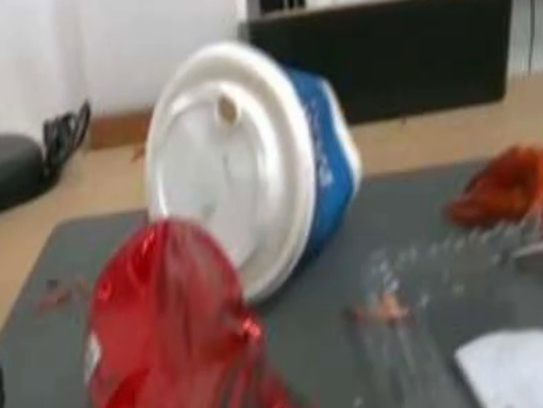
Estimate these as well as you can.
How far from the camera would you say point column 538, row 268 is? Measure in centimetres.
30.1
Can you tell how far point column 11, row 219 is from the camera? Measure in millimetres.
486
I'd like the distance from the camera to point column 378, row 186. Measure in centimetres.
45.3
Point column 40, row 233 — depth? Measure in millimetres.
456
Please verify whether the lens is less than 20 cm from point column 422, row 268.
no
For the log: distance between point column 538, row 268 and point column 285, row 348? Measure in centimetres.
11.3
